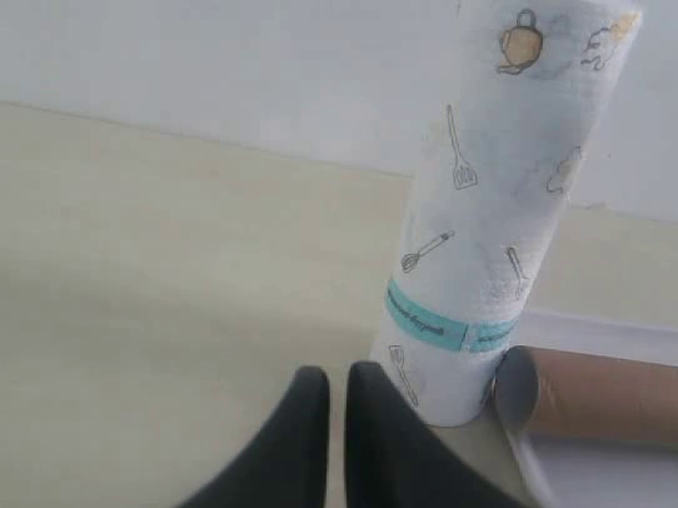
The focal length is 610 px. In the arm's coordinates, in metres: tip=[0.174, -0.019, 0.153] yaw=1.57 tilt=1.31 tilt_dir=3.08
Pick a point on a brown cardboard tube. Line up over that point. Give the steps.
Brown cardboard tube: pixel (628, 401)
Spot straight below the gripper: below the image
Offset right in the image ≈ 0.196 m
Offset up in the image ≈ 0.165 m
Image right, in the arm's axes = (cos(yaw), sin(yaw)) = (cos(1.57), sin(1.57)) = (0.001, 1.000)
Image up, in the arm's axes = (-sin(yaw), cos(yaw)) = (-1.000, 0.001)
Move = offset right × image right + offset up × image up = 0.196 × (0.001, 1.000) + 0.165 × (-1.000, 0.001) = (-0.165, 0.196) m
Target = tip + move = (0.174, -0.019) + (-0.165, 0.196) = (0.009, 0.177) m
Length of the move = √((-0.165)² + 0.196²) = 0.256 m
Lined up to begin with (within 0.02 m)? 0.256 ≥ 0.02, so no
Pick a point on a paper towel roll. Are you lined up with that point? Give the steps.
Paper towel roll: pixel (503, 213)
Spot straight below the gripper: below the image
Offset right in the image ≈ 0.089 m
Offset up in the image ≈ 0.179 m
Image right, in the arm's axes = (cos(yaw), sin(yaw)) = (cos(1.57), sin(1.57)) = (0.001, 1.000)
Image up, in the arm's axes = (-sin(yaw), cos(yaw)) = (-1.000, 0.001)
Move = offset right × image right + offset up × image up = 0.089 × (0.001, 1.000) + 0.179 × (-1.000, 0.001) = (-0.179, 0.089) m
Target = tip + move = (0.174, -0.019) + (-0.179, 0.089) = (-0.005, 0.070) m
Length of the move = √((-0.179)² + 0.089²) = 0.200 m
Lined up (within 0.02 m)? 0.200 ≥ 0.02, so no
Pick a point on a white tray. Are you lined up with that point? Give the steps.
White tray: pixel (616, 494)
Spot straight below the gripper: below the image
Offset right in the image ≈ 0.199 m
Offset up in the image ≈ 0.135 m
Image right, in the arm's axes = (cos(yaw), sin(yaw)) = (cos(1.57), sin(1.57)) = (0.001, 1.000)
Image up, in the arm's axes = (-sin(yaw), cos(yaw)) = (-1.000, 0.001)
Move = offset right × image right + offset up × image up = 0.199 × (0.001, 1.000) + 0.135 × (-1.000, 0.001) = (-0.135, 0.199) m
Target = tip + move = (0.174, -0.019) + (-0.135, 0.199) = (0.039, 0.180) m
Length of the move = √((-0.135)² + 0.199²) = 0.240 m
Lined up (within 0.02 m)? 0.240 ≥ 0.02, so no
